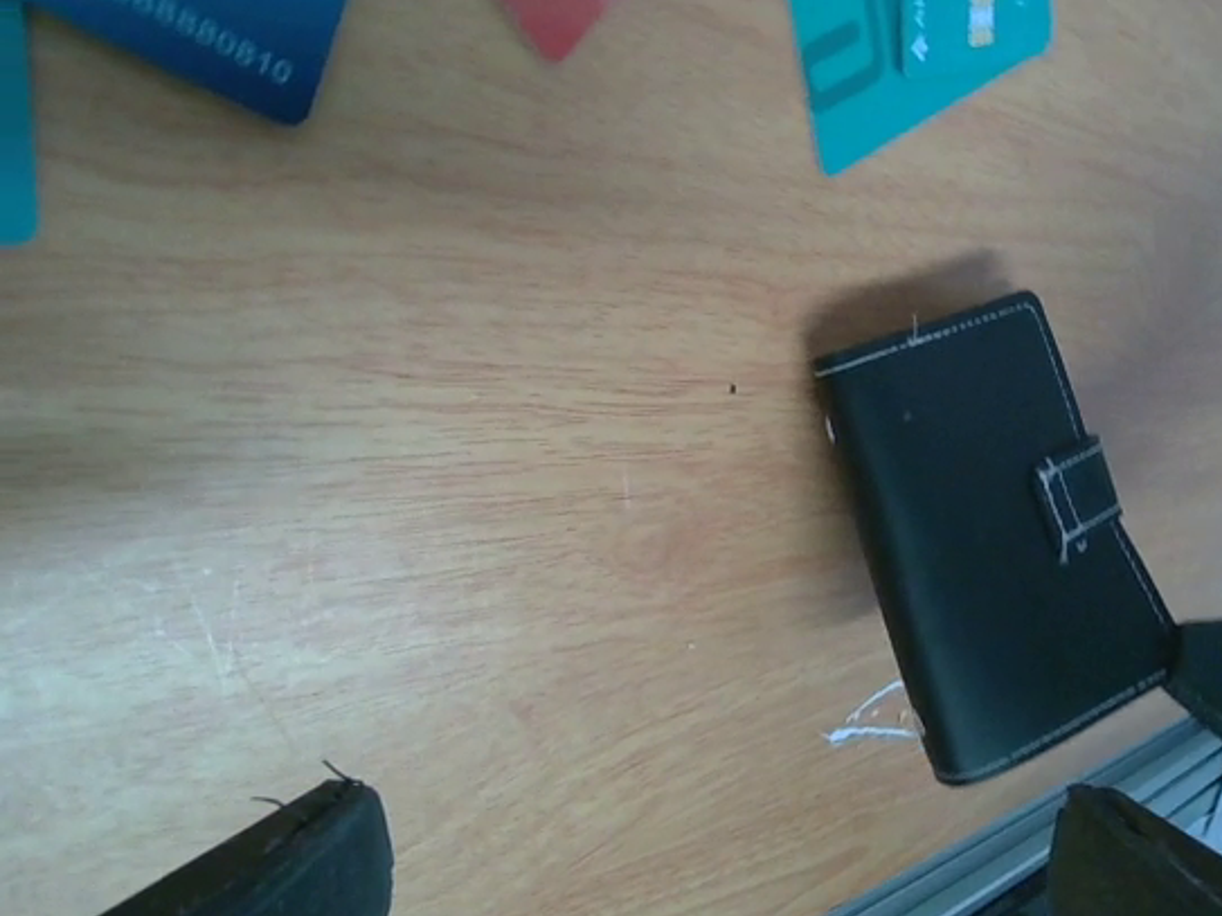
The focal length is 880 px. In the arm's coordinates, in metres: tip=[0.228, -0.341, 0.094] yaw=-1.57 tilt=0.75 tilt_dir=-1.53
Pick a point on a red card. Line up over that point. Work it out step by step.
Red card: pixel (568, 21)
Going straight down, the gripper lands at: (393, 570)
Error right in the picture ~ 0.040 m
Error up in the picture ~ 0.086 m
Picture right, in the arm's axes = (cos(yaw), sin(yaw)) = (cos(-1.57), sin(-1.57)) = (0.001, -1.000)
Picture up, in the arm's axes = (-sin(yaw), cos(yaw)) = (1.000, 0.001)
Move = error right * picture right + error up * picture up = 0.040 * (0.001, -1.000) + 0.086 * (1.000, 0.001) = (0.086, -0.040) m
Goal = tip + move = (0.228, -0.341) + (0.086, -0.040) = (0.314, -0.381) m
Length of the move = sqrt(0.086**2 + (-0.040)**2) = 0.095 m
Lined up before the move (within 0.02 m)? 0.095 >= 0.02, so no
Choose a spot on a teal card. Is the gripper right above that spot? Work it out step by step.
Teal card: pixel (867, 102)
Going straight down, the gripper lands at: (393, 570)
Error right in the picture ~ 0.112 m
Error up in the picture ~ 0.075 m
Picture right, in the arm's axes = (cos(yaw), sin(yaw)) = (cos(-1.57), sin(-1.57)) = (0.001, -1.000)
Picture up, in the arm's axes = (-sin(yaw), cos(yaw)) = (1.000, 0.001)
Move = error right * picture right + error up * picture up = 0.112 * (0.001, -1.000) + 0.075 * (1.000, 0.001) = (0.075, -0.112) m
Goal = tip + move = (0.228, -0.341) + (0.075, -0.112) = (0.303, -0.453) m
Length of the move = sqrt(0.075**2 + (-0.112)**2) = 0.135 m
Lined up (within 0.02 m)? 0.135 >= 0.02, so no
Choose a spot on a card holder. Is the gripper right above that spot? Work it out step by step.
Card holder: pixel (1027, 620)
Going straight down, the gripper lands at: (393, 570)
Error right in the picture ~ 0.128 m
Error up in the picture ~ -0.037 m
Picture right, in the arm's axes = (cos(yaw), sin(yaw)) = (cos(-1.57), sin(-1.57)) = (0.001, -1.000)
Picture up, in the arm's axes = (-sin(yaw), cos(yaw)) = (1.000, 0.001)
Move = error right * picture right + error up * picture up = 0.128 * (0.001, -1.000) + (-0.037) * (1.000, 0.001) = (-0.037, -0.128) m
Goal = tip + move = (0.228, -0.341) + (-0.037, -0.128) = (0.191, -0.469) m
Length of the move = sqrt((-0.037)**2 + (-0.128)**2) = 0.133 m
Lined up (within 0.02 m)? 0.133 >= 0.02, so no
